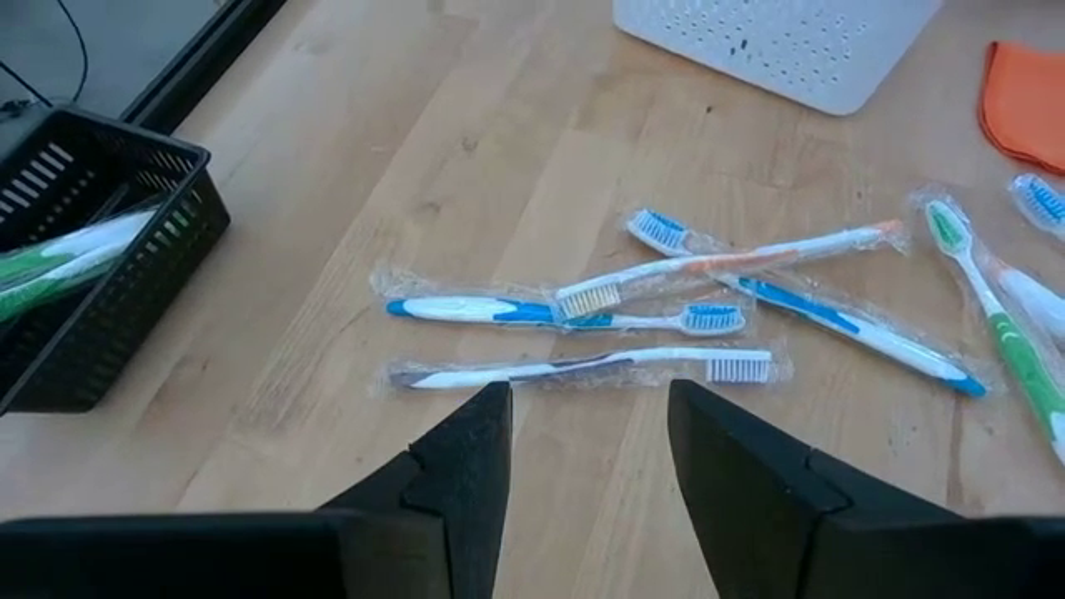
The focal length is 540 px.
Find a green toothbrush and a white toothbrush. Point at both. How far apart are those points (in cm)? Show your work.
Green toothbrush: pixel (949, 223), depth ≈ 27.5 cm
White toothbrush: pixel (738, 366), depth ≈ 25.7 cm
Difference across the image ≈ 13.7 cm
Depth difference = 27.5 - 25.7 = 1.8 cm
Straight-line distance = √(difference across the image² + depth difference²) = √(13.7² + 1.8²) = 13.8 cm
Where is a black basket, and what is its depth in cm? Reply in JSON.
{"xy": [90, 168], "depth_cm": 31.9}
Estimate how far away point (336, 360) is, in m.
0.281
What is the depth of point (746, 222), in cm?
29.8
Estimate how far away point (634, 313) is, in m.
0.278
